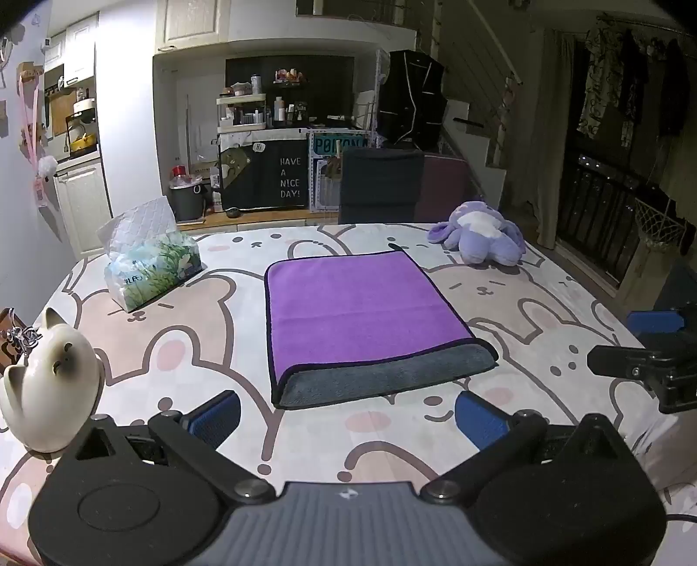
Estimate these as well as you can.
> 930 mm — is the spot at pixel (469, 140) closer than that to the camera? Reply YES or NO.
NO
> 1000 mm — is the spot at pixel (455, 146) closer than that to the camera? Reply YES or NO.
NO
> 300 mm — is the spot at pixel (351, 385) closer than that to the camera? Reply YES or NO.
NO
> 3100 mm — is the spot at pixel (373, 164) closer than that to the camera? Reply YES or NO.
YES
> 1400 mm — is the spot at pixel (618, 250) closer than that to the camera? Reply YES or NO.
NO
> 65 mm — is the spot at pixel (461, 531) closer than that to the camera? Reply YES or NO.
YES
